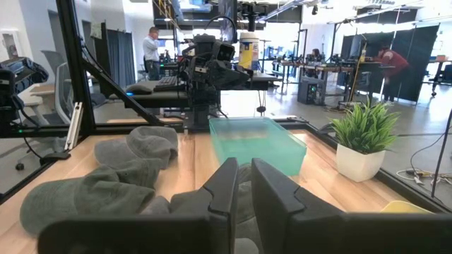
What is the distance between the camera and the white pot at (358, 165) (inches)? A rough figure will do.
about 18in
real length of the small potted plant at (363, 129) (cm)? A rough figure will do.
about 15cm
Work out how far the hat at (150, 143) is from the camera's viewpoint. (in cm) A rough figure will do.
about 49cm
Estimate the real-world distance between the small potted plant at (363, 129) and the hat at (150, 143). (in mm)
about 436mm
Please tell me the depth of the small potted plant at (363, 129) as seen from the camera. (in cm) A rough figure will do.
about 45cm
